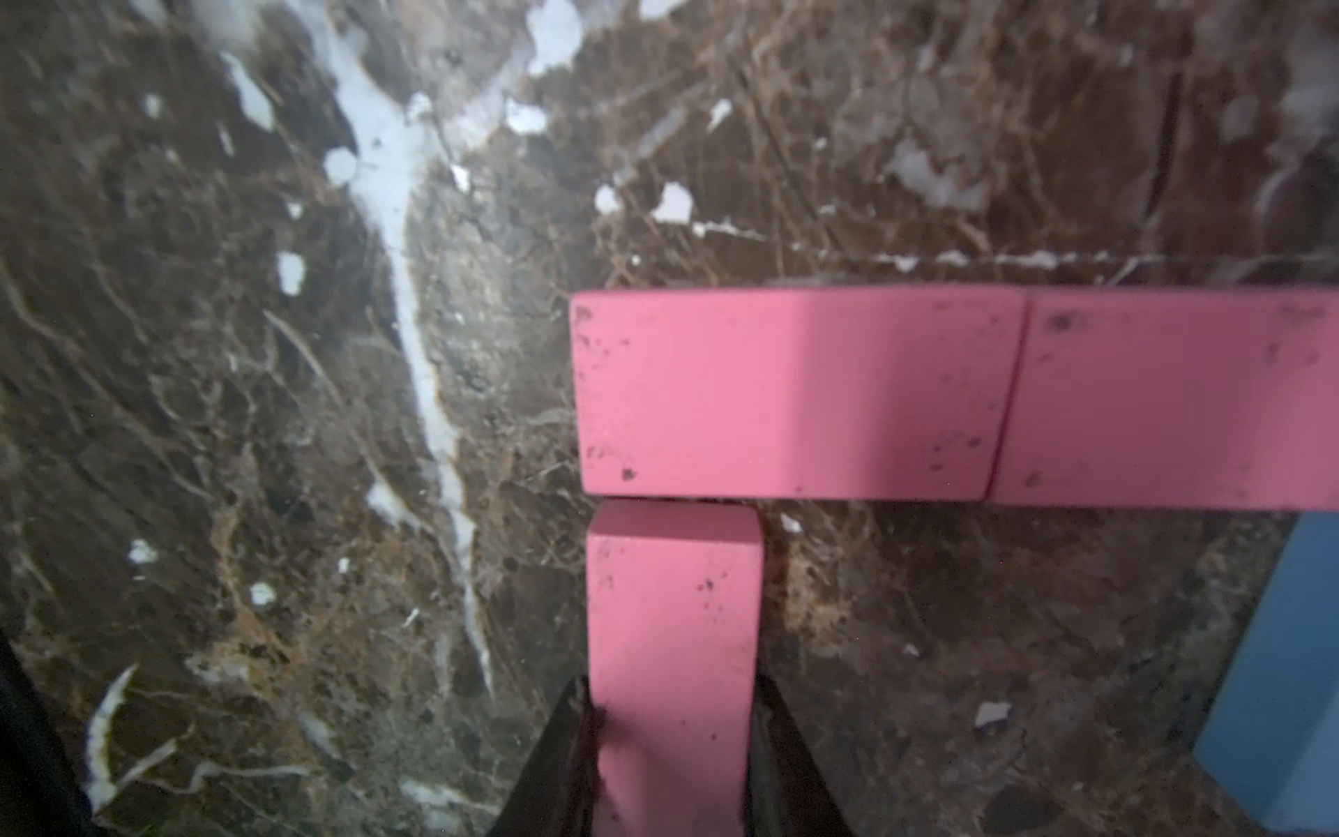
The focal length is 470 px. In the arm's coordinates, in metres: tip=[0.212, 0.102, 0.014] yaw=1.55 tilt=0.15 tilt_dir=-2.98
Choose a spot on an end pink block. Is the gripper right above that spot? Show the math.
End pink block: pixel (789, 391)
Going straight down, the gripper lands at: (665, 698)
Gap right in the picture ~ 0.018 m
Gap up in the picture ~ 0.061 m
Picture right, in the arm's axes = (cos(yaw), sin(yaw)) = (cos(1.55), sin(1.55)) = (0.021, 1.000)
Picture up, in the arm's axes = (-sin(yaw), cos(yaw)) = (-1.000, 0.021)
Move = gap right * picture right + gap up * picture up = 0.018 * (0.021, 1.000) + 0.061 * (-1.000, 0.021) = (-0.061, 0.019) m
Goal = tip + move = (0.212, 0.102) + (-0.061, 0.019) = (0.151, 0.121) m
Length of the move = sqrt((-0.061)**2 + 0.019**2) = 0.064 m
Lined up (within 0.02 m)? 0.064 >= 0.02, so no
